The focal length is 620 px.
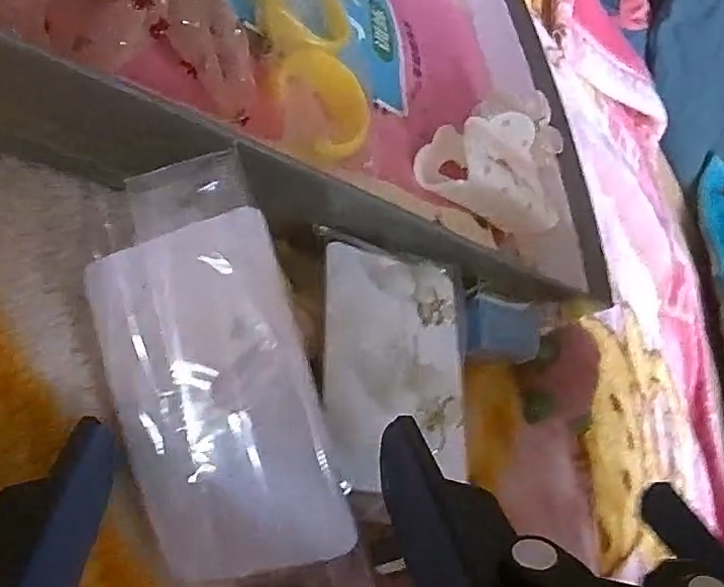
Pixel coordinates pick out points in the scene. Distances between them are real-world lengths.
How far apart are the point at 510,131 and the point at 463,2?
155 millimetres

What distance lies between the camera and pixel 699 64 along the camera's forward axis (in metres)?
0.644

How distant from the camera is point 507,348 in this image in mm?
205

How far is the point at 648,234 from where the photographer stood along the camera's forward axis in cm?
46.1

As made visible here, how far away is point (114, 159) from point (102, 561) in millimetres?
84

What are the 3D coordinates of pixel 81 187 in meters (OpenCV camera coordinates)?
(-0.063, -0.024, 0.129)

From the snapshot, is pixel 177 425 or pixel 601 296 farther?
pixel 601 296

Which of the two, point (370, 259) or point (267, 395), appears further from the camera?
point (370, 259)

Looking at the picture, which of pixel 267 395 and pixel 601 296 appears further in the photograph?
pixel 601 296

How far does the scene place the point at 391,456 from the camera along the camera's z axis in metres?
0.116

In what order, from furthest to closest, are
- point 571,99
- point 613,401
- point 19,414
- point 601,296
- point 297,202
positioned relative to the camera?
point 571,99 → point 613,401 → point 601,296 → point 297,202 → point 19,414

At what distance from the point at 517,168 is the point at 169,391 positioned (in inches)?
7.68

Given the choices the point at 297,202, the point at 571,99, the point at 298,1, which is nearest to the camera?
the point at 297,202

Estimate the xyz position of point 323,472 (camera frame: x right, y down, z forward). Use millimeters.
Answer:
(-6, 33, 111)

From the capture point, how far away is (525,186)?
0.841 ft

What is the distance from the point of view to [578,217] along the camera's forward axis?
0.967ft

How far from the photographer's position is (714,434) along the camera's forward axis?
0.502 m

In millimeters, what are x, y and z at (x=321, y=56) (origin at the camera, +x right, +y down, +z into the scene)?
(-11, -74, 186)

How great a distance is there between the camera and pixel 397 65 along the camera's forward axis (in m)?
0.254

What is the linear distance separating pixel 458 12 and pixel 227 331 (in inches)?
11.87

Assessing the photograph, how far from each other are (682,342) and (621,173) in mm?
164

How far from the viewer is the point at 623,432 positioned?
0.329 metres

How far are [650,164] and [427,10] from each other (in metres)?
0.435
